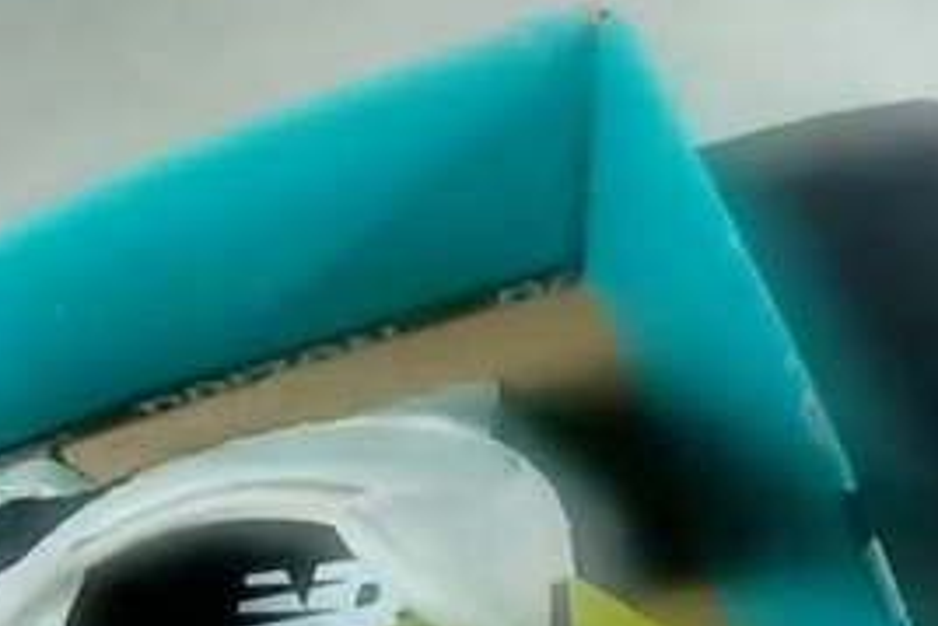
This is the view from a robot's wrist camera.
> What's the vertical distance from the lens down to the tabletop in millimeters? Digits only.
283
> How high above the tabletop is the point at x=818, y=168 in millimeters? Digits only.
0
